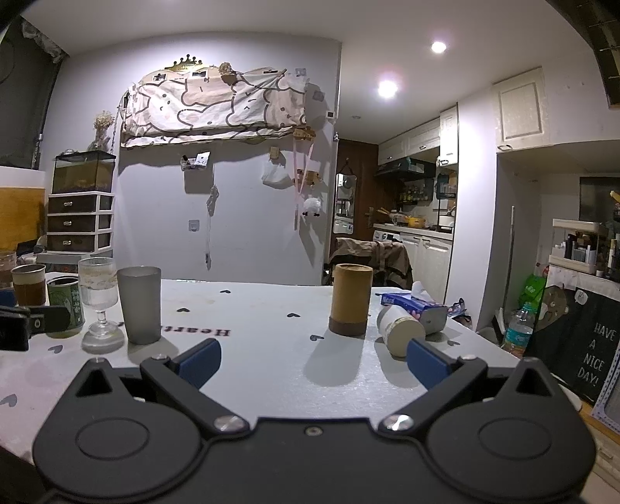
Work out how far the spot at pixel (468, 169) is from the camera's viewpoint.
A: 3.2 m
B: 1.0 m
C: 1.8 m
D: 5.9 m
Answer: C
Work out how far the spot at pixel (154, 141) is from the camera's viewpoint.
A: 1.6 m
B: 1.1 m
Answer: B
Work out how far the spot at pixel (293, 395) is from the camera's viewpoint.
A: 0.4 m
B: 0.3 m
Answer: B
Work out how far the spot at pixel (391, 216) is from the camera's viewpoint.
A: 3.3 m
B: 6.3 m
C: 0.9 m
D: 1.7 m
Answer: A
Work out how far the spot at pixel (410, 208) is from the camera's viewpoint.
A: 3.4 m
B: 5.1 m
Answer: A
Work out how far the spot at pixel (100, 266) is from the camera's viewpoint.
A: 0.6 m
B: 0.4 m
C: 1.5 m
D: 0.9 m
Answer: B
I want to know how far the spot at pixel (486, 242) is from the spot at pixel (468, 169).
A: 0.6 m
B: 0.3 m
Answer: A
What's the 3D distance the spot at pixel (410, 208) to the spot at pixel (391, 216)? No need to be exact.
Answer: 0.4 m
